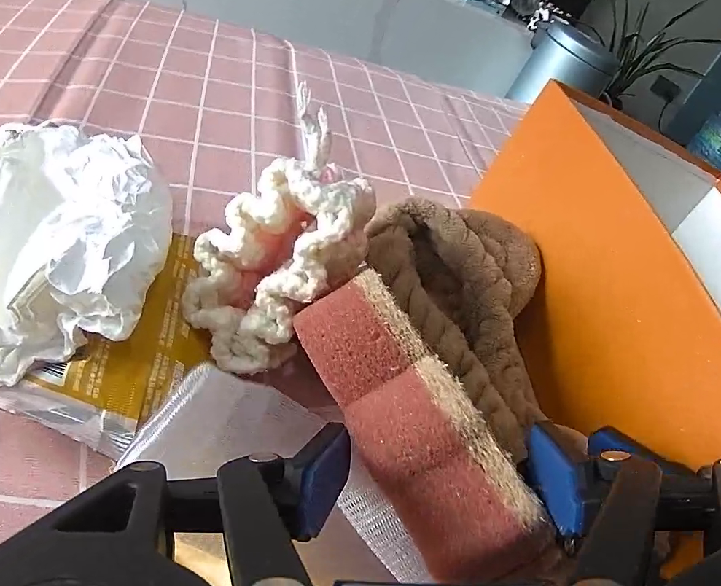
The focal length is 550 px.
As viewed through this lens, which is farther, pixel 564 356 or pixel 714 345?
pixel 564 356

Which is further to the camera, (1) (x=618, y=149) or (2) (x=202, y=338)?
(1) (x=618, y=149)

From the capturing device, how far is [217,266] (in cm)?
18.5

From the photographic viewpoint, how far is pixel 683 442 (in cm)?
18.4

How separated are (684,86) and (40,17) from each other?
2.348 metres

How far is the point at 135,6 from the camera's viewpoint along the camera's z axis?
0.401 metres

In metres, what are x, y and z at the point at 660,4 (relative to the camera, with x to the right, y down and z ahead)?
(1.073, -1.095, 1.590)

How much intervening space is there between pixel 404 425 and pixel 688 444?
0.432 feet

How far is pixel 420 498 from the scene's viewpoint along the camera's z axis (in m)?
0.124

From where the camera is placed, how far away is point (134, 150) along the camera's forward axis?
7.70 inches

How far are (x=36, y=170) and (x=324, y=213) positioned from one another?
0.351ft

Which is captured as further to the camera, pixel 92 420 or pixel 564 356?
pixel 564 356

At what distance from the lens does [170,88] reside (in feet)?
1.084

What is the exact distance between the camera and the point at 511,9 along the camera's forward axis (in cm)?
148.0

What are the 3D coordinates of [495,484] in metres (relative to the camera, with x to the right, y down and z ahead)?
(0.031, 0.045, 0.119)

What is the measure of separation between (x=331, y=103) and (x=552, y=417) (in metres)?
0.269

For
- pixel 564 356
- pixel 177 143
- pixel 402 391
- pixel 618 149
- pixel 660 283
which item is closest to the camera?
pixel 402 391

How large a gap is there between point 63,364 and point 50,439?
33 millimetres

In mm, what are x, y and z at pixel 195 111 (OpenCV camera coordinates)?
(-106, -113, 321)

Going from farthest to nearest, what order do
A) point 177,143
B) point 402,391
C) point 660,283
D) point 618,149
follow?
point 618,149, point 177,143, point 660,283, point 402,391

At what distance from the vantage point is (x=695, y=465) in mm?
176

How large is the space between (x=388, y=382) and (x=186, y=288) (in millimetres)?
86

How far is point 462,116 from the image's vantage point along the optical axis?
462 mm
